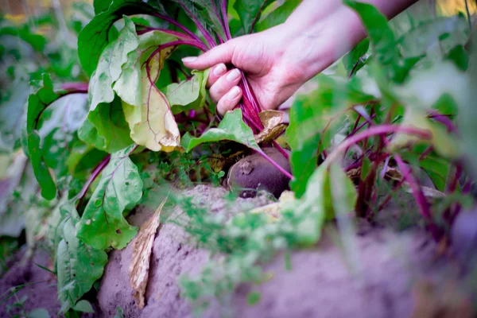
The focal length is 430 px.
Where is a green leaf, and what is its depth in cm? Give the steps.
Pixel: (36, 134)
Opposite edges: (44, 74), (45, 198)
Size in the image = sqrt((45 - 44)**2 + (198 - 74)**2) = 124 px
Real size ~ 16.8 cm
Depth = focal length * real size / size in the image = 430 * 16.8 / 124 = 58.3 cm
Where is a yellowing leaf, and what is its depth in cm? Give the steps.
Pixel: (143, 256)
Opposite edges: (137, 307), (166, 196)
Size in the image = sqrt((166 - 137)**2 + (307 - 196)**2) = 115 px
Real size ~ 11.9 cm
Depth = focal length * real size / size in the image = 430 * 11.9 / 115 = 44.5 cm
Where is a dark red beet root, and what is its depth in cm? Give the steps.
Pixel: (259, 174)
Opposite edges: (226, 180), (290, 169)
Size in the image = sqrt((290 - 226)**2 + (180 - 169)**2) = 65 px
Real size ~ 6.9 cm
Depth = focal length * real size / size in the image = 430 * 6.9 / 65 = 45.6 cm
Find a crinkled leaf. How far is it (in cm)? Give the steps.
Pixel: (49, 133)
Opposite edges: (43, 196), (49, 77)
Size in the image = sqrt((49 - 43)**2 + (196 - 77)**2) = 119 px
Real size ~ 16.7 cm
Depth = focal length * real size / size in the image = 430 * 16.7 / 119 = 60.3 cm
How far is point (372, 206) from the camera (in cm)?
35.9
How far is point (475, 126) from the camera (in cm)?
26.2
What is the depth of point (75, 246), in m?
0.506
